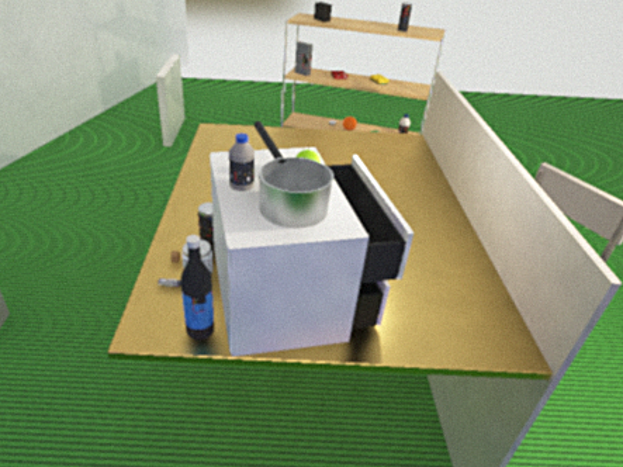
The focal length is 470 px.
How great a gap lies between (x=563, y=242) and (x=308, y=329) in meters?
0.68

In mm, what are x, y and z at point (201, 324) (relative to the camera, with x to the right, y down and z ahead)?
(-282, 233, 1183)

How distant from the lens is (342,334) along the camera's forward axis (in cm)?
123.5

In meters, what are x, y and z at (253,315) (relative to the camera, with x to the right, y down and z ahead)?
(-0.139, 0.198, 1.115)

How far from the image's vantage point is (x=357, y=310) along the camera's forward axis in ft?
4.06

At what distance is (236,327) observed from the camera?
1.12 metres

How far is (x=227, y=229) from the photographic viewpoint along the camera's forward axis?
1039mm

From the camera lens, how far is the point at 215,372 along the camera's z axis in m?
2.08

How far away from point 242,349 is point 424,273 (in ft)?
2.15

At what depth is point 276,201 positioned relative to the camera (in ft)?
3.40

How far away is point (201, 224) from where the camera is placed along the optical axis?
1.51 m

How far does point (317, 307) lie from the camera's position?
3.782ft

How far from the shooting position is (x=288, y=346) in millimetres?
1212

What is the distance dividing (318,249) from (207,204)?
0.60 metres

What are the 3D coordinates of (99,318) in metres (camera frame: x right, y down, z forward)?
(-1.059, 0.425, 2.264)

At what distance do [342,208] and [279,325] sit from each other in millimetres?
326

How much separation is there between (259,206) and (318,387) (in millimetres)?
1214
